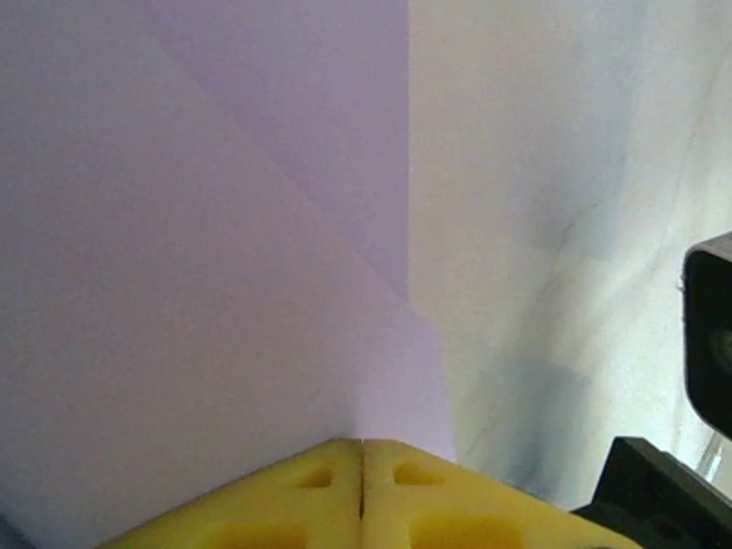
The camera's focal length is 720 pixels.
What's the camera depth reading for the point at [211, 64]?
A) 68 mm
B) 42 mm
A
What is the range offset of the point at [189, 504] behind the point at [42, 124]? Use mm.
21 mm
If I'm looking through this camera, how far away is the point at [404, 31]?
A) 973 mm
B) 203 mm
C) 444 mm
D) 93 mm
D
Not the pixel distance, the real one: how far is the point at [404, 31] from the point at [42, 124]?
A) 36 mm
B) 52 mm
B
